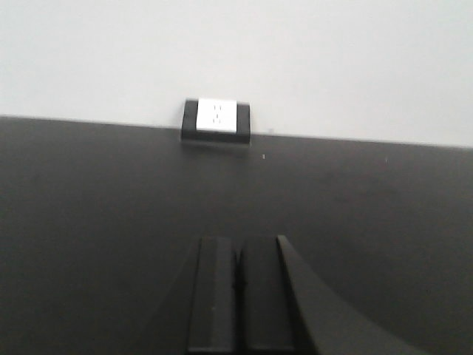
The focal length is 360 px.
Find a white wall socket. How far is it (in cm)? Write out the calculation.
Position in the image: (216, 114)
Opposite edges: (197, 113), (235, 116)
Apparent size = sqrt((235 - 197)^2 + (116 - 113)^2) = 38 px
Real size: about 8.4 cm
Distance from the camera = focal length * real size / apparent size = 360 * 8.4 / 38 = 79.6 cm
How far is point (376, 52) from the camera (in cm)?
80.7
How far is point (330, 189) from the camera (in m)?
0.613
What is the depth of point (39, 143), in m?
0.698
